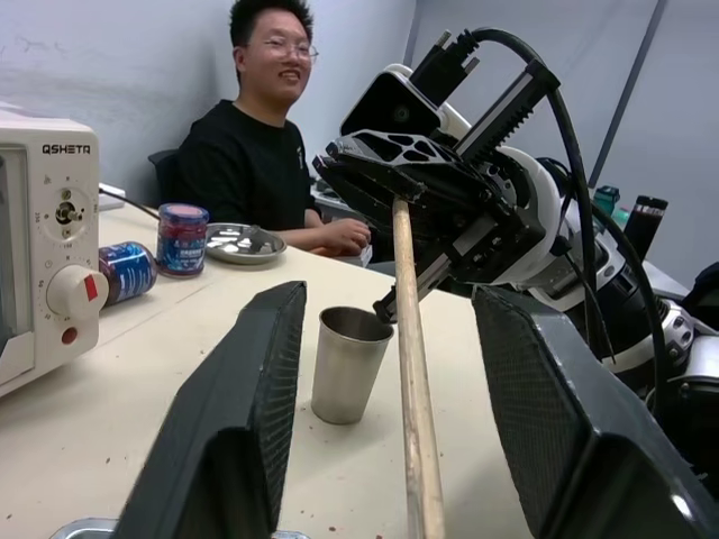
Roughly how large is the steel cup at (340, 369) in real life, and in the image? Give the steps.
Actual size ≈ 9.7 cm
Opposite edges: (324, 420), (361, 309)
Size in pixels = sqrt((361 - 324)^2 + (420 - 309)^2) = 117 px
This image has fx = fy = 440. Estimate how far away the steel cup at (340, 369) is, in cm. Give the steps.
Distance = focal length * actual size / size in pixels = 440 * 9.7 / 117 = 36.5 cm
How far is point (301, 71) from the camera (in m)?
1.054
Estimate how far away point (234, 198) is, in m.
0.988
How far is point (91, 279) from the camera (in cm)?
30.2
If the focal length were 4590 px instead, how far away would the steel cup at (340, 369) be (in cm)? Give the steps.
Distance = focal length * actual size / size in pixels = 4590 * 9.7 / 117 = 380.5 cm
